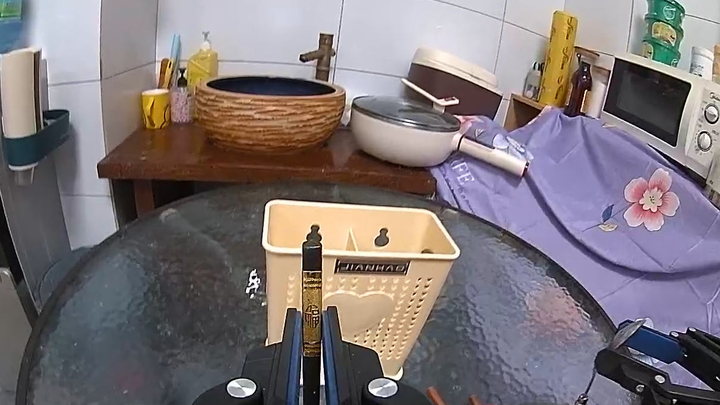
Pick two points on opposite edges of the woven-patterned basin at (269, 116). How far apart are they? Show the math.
Real span ≈ 35.7 cm
Edge pixels: (193, 110), (341, 119)
Apparent span = sqrt((341 - 193)^2 + (119 - 110)^2) = 148 px
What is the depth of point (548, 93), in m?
1.020
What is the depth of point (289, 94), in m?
1.034
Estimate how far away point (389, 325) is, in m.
0.288
